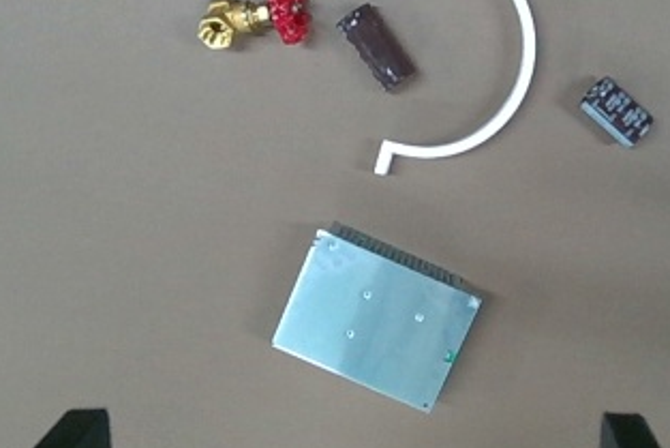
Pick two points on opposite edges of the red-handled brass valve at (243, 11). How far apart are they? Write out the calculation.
Physical span ≈ 7.4 cm
Opposite edges: (207, 14), (307, 8)
Span in pixels = √((307 − 207)² + (14 − 8)²) = 100 px
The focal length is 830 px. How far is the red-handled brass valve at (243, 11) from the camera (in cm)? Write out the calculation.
Depth = focal length × physical span ÷ span in pixels = 830 × 7.4 ÷ 100 = 61.4 cm
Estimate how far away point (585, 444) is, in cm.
65.6
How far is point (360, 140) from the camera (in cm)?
63.5
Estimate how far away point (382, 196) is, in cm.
64.0
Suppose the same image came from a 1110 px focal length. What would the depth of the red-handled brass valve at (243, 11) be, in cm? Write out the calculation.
Depth = focal length × physical span ÷ span in pixels = 1110 × 7.4 ÷ 100 = 82.1 cm
